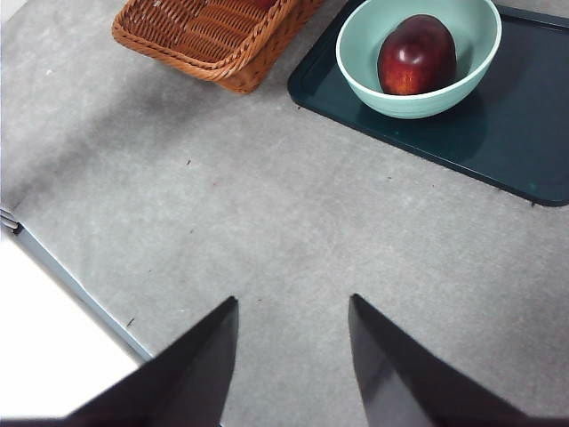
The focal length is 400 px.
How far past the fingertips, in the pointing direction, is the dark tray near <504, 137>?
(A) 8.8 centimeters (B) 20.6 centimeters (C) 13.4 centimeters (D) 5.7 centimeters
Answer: B
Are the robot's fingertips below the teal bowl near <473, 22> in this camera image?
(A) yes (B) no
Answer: A
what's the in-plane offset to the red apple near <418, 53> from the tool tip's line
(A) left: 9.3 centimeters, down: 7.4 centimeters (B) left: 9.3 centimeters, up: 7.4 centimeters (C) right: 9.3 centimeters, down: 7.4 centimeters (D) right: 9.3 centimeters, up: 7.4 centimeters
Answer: D
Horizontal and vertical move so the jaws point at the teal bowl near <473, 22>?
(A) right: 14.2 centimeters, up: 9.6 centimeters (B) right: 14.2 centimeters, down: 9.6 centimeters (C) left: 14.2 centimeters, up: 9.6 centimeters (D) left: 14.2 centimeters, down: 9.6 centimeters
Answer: A
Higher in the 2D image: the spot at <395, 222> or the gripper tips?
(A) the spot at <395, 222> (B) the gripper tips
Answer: A
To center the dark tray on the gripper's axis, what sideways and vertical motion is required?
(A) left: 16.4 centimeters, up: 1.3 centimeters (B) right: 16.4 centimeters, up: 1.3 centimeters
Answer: B
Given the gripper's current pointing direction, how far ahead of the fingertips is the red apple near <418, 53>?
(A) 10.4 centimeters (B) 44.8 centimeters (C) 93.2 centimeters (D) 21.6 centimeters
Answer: D
